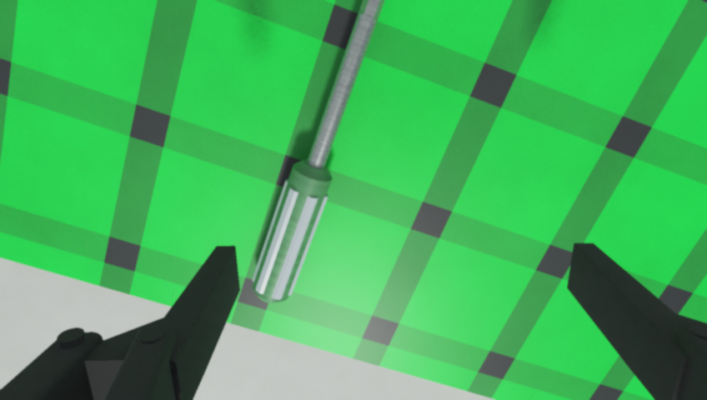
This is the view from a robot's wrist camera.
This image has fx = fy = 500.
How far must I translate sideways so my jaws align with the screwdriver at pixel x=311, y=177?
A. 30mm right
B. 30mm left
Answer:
B
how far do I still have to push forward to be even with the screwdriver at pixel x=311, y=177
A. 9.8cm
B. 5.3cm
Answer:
B
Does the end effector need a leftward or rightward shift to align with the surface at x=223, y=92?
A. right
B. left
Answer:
B
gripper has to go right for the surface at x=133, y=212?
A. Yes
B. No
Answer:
B
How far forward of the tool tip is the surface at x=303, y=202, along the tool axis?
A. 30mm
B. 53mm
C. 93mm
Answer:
B
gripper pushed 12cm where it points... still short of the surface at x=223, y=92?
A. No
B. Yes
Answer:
A
